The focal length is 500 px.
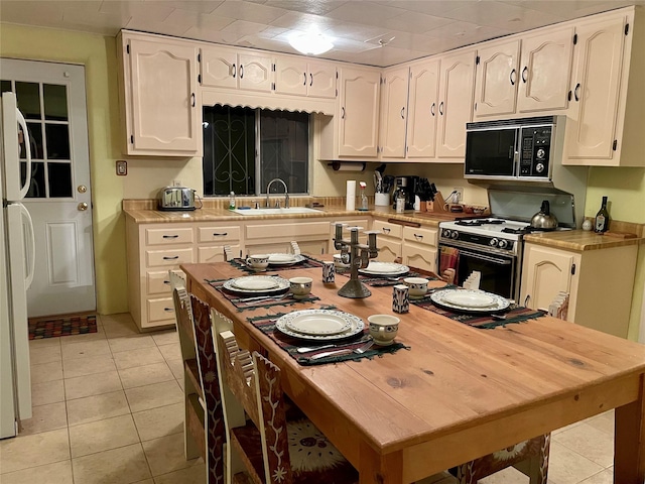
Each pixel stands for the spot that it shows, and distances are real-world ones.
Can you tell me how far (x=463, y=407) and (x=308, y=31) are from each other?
128 inches

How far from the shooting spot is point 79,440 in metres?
2.45

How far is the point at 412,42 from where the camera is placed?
392 centimetres

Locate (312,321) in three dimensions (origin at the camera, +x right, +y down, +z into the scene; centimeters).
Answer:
(-3, 26, 165)

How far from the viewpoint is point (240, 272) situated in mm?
2408

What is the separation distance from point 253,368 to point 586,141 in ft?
9.43

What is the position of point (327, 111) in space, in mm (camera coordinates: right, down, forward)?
(43, -1225, 4680)

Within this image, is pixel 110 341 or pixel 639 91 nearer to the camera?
pixel 639 91

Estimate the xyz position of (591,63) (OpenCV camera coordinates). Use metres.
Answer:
(1.70, -1.13, 3.16)

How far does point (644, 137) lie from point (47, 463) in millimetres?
3790

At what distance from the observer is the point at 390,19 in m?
3.34

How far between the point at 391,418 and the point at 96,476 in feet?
5.54

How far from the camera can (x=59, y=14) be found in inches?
136

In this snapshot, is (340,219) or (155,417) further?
(340,219)

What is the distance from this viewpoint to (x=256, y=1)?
3018mm

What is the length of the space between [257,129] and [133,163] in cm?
118

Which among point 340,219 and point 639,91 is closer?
point 639,91

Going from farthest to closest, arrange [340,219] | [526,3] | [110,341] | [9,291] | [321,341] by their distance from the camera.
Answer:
[340,219] > [110,341] > [526,3] > [9,291] > [321,341]

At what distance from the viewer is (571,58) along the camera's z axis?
3254 mm

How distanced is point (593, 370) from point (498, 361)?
0.25 meters

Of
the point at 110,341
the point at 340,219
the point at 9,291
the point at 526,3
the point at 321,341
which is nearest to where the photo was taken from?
the point at 321,341

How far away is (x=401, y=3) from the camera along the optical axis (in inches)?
119

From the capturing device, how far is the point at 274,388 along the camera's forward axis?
123cm
